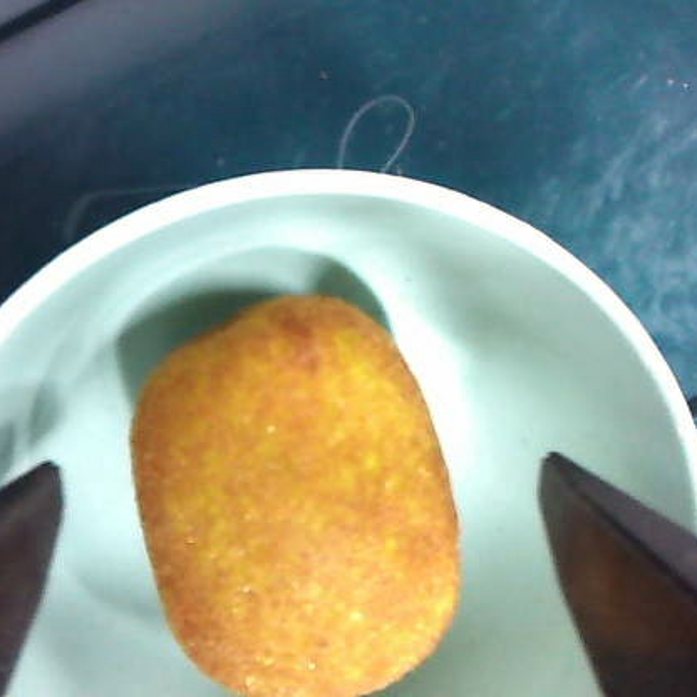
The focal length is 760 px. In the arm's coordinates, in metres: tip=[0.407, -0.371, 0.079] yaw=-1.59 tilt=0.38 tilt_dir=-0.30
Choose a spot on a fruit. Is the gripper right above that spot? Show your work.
Fruit: pixel (295, 493)
Spot straight below the gripper: (310, 479)
Gap right in the picture ≈ -0.003 m
Gap up in the picture ≈ -0.002 m
Picture right, in the arm's axes = (cos(yaw), sin(yaw)) = (cos(-1.59), sin(-1.59)) = (-0.019, -1.000)
Picture up, in the arm's axes = (-sin(yaw), cos(yaw)) = (1.000, -0.019)
Move = gap right · picture right + gap up · picture up = -0.003 · (-0.019, -1.000) + (-0.002) · (1.000, -0.019) = (-0.002, 0.003) m
New position = tip + move = (0.407, -0.371) + (-0.002, 0.003) = (0.405, -0.368) m
Length of the move = √((-0.002)² + 0.003²) = 0.004 m
Lined up (within 0.02 m)? 0.004 < 0.02, so yes
